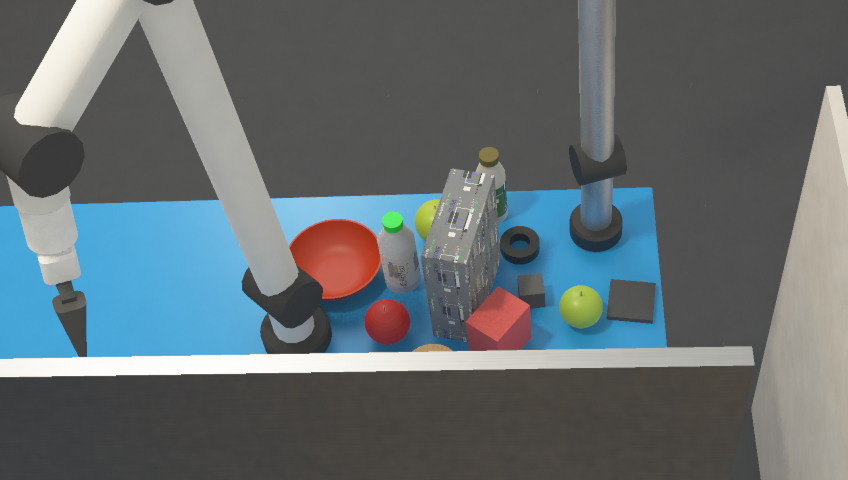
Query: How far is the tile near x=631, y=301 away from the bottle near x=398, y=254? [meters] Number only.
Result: 0.35
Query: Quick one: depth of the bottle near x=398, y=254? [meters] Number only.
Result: 1.84
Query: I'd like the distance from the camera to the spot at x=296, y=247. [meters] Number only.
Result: 1.96
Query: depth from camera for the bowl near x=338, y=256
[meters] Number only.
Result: 1.97
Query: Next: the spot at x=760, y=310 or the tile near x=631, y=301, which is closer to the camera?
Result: tile near x=631, y=301
